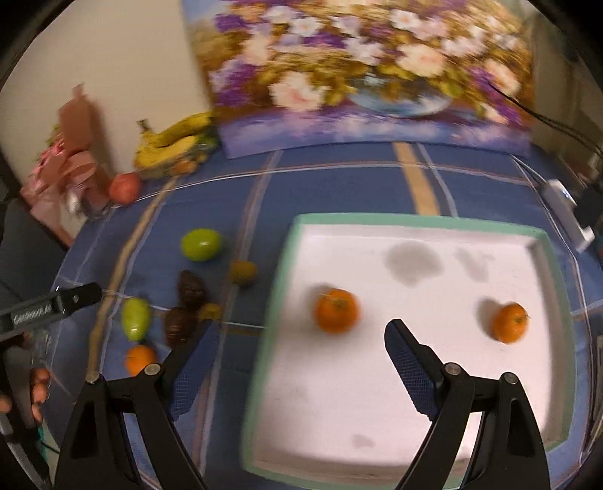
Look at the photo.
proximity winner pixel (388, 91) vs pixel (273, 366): Pixel (273, 366).
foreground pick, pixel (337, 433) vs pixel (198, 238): Pixel (337, 433).
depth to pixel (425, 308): 17.5 centimeters.
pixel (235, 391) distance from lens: 17.1 centimeters.
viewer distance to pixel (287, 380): 16.8 centimeters.
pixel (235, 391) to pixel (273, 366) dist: 4.3 centimeters.
